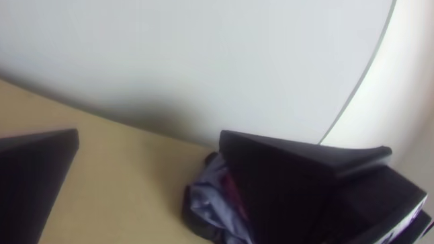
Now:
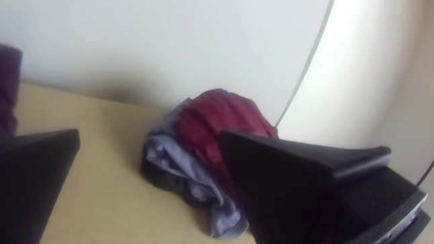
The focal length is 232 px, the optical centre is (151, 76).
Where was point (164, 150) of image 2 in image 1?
[209, 204]
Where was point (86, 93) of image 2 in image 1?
[124, 116]
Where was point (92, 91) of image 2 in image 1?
[131, 114]
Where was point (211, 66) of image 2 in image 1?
[255, 104]
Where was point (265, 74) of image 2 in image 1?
[303, 116]
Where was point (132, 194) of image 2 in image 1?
[172, 240]
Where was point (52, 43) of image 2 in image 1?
[95, 62]
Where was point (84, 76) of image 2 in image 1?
[125, 100]
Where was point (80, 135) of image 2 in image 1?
[123, 174]
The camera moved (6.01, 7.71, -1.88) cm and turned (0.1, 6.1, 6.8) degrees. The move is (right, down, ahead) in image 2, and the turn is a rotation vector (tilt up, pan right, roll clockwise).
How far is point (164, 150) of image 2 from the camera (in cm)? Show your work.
In image 1: (209, 204)
Lens distortion: too large to triangulate
Depth by eye ≈ 34.2 cm
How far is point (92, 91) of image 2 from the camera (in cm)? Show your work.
In image 1: (131, 114)
Lens distortion: small
With the camera's turn undone = (131, 114) rotated by (-0.1, -6.1, -6.8) degrees = (111, 119)
Shift in y = 119 - 91 = 28 px
Pixels from centre = 119 - 76 = 43 px
Depth = (focal length × move down - pixels from centre × move ahead) / shift = (232 × 7.71 - 43 × (-1.88)) / 28 = (1788.72 - (-80.84)) / 28 = 1869.56 / 28 = 66.8 cm
